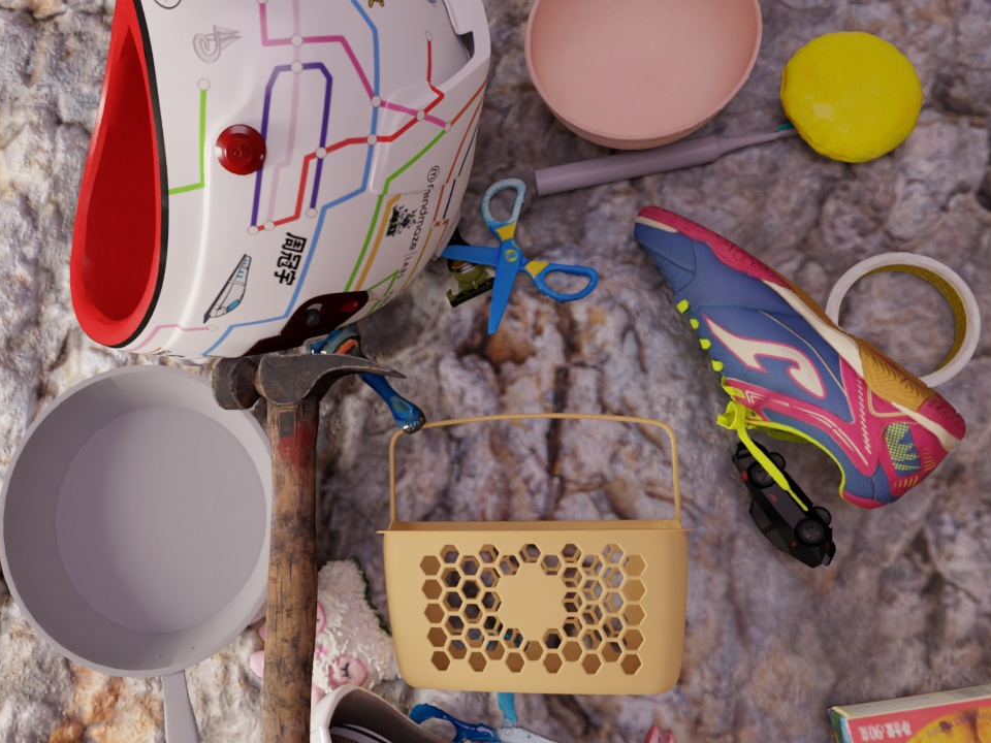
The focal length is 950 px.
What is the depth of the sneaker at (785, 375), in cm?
60.3
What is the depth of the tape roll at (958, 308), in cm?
62.7
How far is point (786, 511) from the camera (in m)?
0.596
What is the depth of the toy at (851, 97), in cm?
64.3
